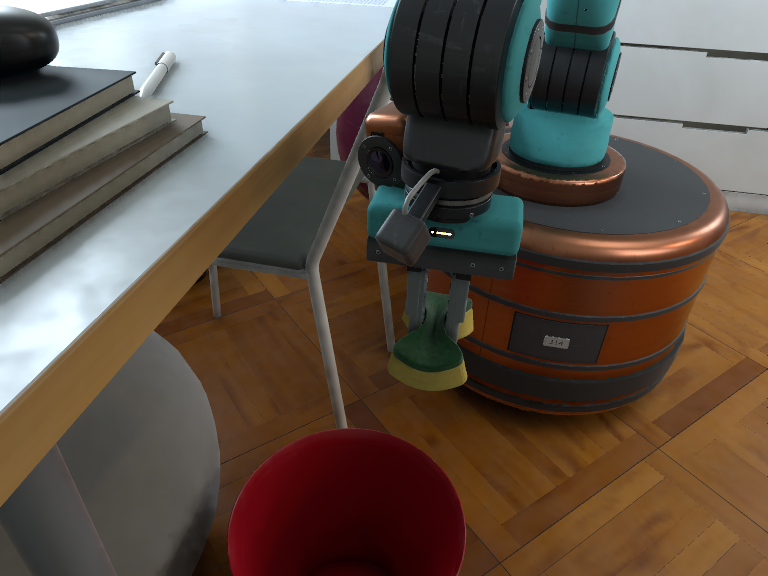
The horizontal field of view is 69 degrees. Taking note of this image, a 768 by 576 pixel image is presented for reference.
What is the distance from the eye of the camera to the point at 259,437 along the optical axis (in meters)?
1.108

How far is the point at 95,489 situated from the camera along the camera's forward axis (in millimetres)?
573

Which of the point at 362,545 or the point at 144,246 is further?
the point at 362,545

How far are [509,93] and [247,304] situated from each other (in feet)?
4.018

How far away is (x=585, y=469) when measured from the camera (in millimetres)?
1069

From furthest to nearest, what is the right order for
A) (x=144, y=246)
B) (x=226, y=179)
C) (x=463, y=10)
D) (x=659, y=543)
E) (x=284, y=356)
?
(x=284, y=356) → (x=659, y=543) → (x=226, y=179) → (x=463, y=10) → (x=144, y=246)

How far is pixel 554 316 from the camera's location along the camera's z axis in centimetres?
97.9

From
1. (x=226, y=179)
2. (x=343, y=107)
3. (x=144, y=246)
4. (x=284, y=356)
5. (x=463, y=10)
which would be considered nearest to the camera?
(x=144, y=246)

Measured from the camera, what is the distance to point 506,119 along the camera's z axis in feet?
1.134

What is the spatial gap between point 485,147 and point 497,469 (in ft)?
2.753

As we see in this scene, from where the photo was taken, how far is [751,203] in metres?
1.969

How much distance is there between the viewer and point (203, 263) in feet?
1.007

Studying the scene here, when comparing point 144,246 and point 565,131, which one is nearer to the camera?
point 144,246

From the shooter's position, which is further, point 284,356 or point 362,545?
point 284,356

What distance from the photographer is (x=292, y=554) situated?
32.89 inches

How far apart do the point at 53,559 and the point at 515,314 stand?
81.3 centimetres

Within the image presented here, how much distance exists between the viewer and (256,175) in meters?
0.360

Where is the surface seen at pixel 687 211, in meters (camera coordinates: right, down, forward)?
(0.538, -0.135, 0.996)

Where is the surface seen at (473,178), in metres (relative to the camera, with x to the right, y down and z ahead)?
(0.060, -0.073, 0.377)

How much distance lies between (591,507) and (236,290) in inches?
39.27

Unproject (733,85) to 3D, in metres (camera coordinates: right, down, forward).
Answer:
(1.100, -0.638, 1.770)

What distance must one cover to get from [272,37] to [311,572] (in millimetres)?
779

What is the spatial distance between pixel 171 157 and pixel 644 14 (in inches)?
70.97
